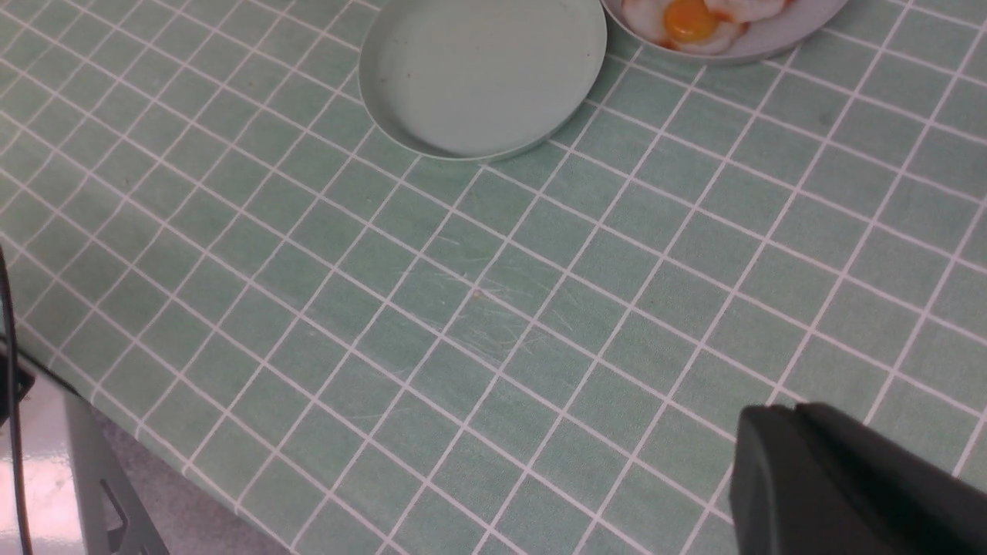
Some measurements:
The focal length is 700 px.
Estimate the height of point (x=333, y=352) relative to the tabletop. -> Roughly 0 mm
